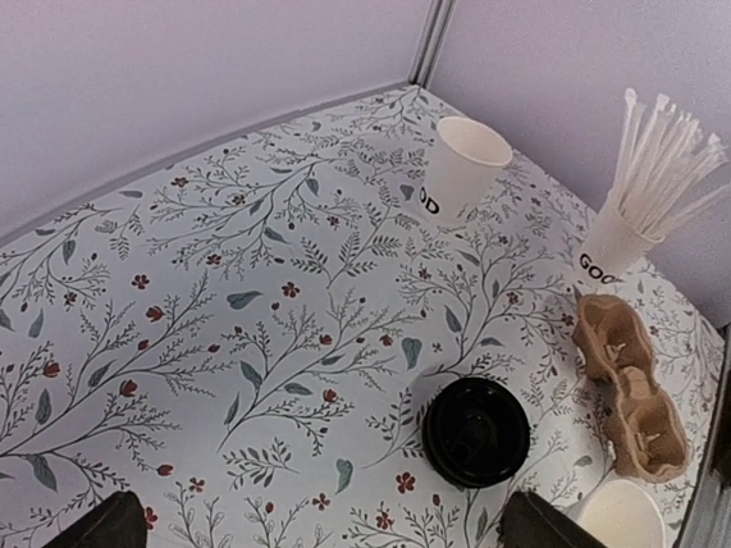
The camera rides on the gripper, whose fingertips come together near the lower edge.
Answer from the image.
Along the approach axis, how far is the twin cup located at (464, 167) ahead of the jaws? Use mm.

Close to 368 mm.

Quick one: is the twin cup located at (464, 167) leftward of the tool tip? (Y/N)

N

